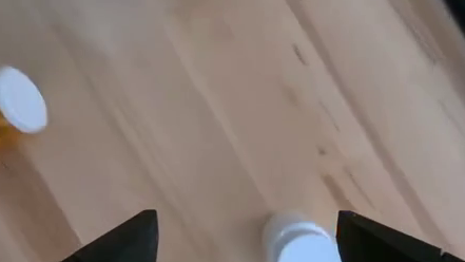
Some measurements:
pointing at the cap at (14, 90): required horizontal and vertical move
Round it. Don't use digits.
Left: fifteen centimetres; up: two centimetres
How far does the arm still need to advance before the fingertips are even with the cap at (14, 90)? Round it. Don't use digits.
Thirteen centimetres
